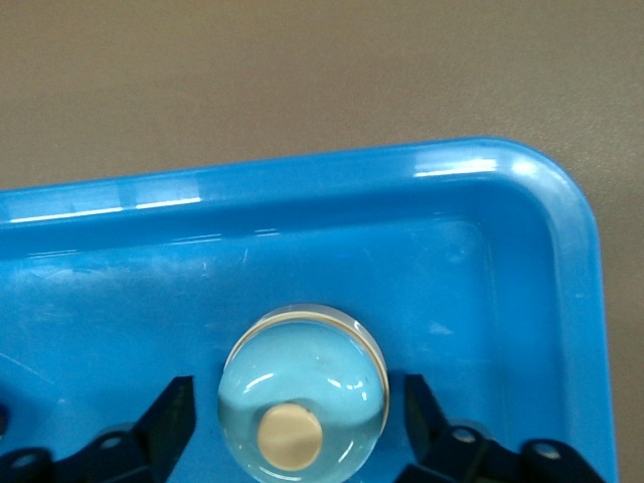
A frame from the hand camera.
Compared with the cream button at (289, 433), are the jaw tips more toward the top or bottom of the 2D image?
top
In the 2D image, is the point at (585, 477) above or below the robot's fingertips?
below
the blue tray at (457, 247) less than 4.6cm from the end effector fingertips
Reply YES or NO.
NO
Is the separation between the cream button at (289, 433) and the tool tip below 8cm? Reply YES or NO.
YES
